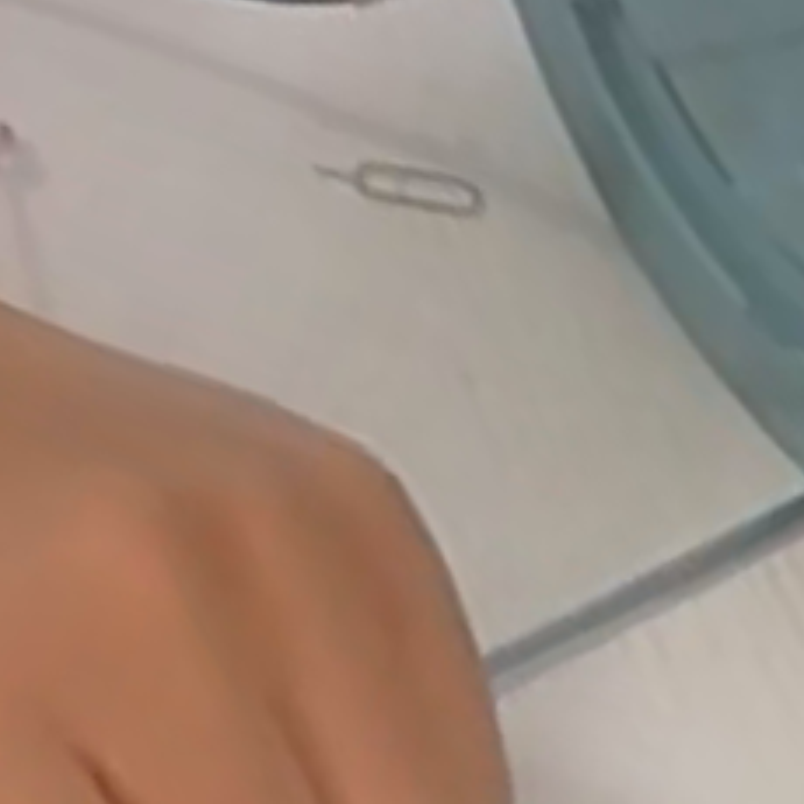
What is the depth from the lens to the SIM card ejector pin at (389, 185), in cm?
40.5
